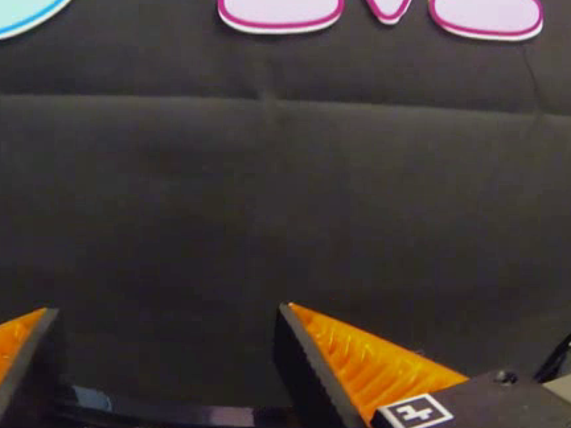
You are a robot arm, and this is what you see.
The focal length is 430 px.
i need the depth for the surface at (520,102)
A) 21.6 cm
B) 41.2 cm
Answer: B) 41.2 cm
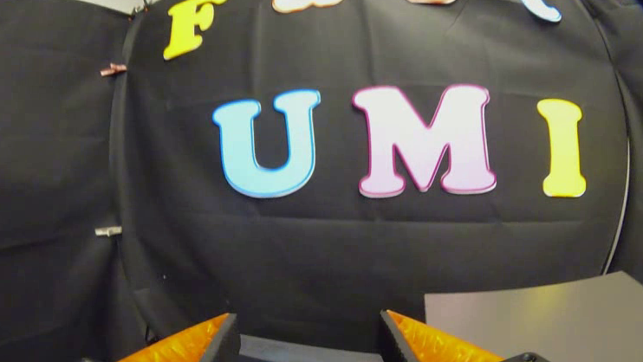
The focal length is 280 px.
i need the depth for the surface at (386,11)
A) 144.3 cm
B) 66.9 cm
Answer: B) 66.9 cm
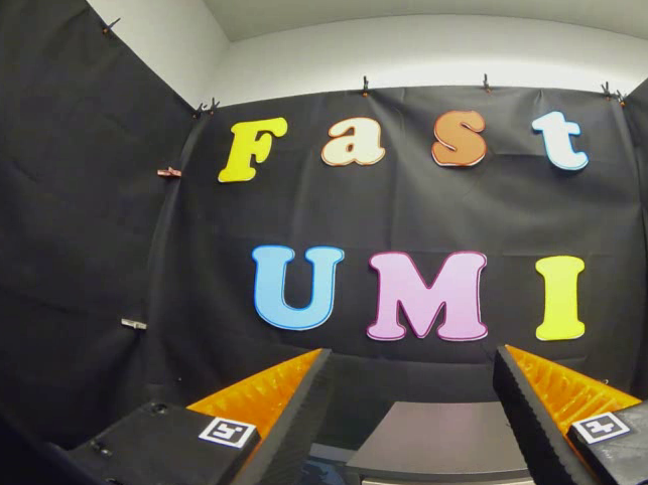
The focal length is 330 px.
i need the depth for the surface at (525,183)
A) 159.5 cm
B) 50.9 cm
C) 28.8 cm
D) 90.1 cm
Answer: D) 90.1 cm
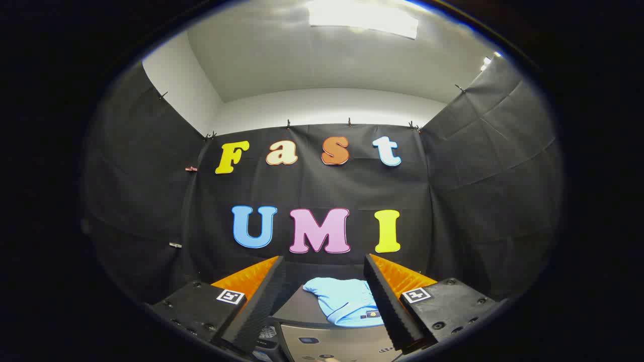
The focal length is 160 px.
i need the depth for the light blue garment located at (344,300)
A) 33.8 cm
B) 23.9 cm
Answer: A) 33.8 cm
